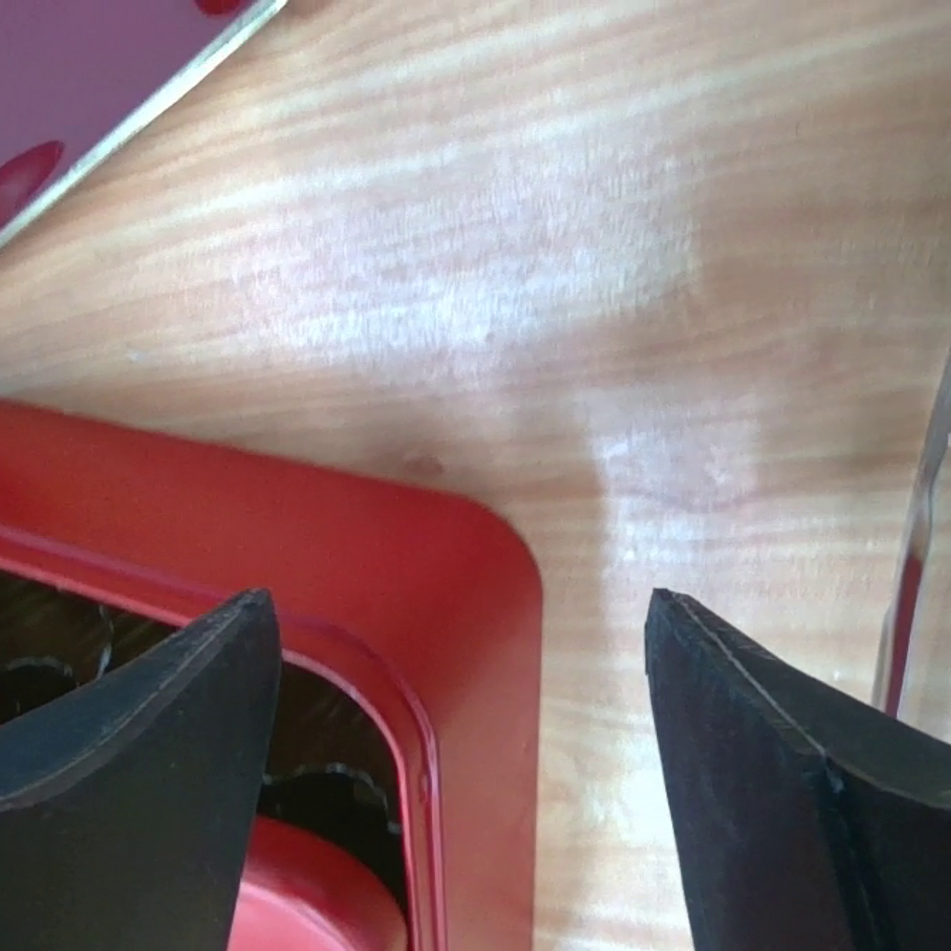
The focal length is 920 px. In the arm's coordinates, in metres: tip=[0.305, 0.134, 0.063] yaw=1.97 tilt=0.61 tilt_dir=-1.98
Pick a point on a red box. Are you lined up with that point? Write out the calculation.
Red box: at (417, 576)
Spot straight below the gripper: (564, 496)
Offset right in the picture ≈ -0.018 m
Offset up in the picture ≈ -0.007 m
Picture right, in the arm's axes = (cos(yaw), sin(yaw)) = (cos(1.97), sin(1.97)) = (-0.389, 0.921)
Picture up, in the arm's axes = (-sin(yaw), cos(yaw)) = (-0.921, -0.389)
Move = offset right × picture right + offset up × picture up = -0.018 × (-0.389, 0.921) + (-0.007) × (-0.921, -0.389) = (0.013, -0.014) m
Goal = tip + move = (0.305, 0.134) + (0.013, -0.014) = (0.318, 0.120) m
Length of the move = √(0.013² + (-0.014)²) = 0.019 m
Lined up (within 0.02 m)? 0.019 < 0.02, so yes
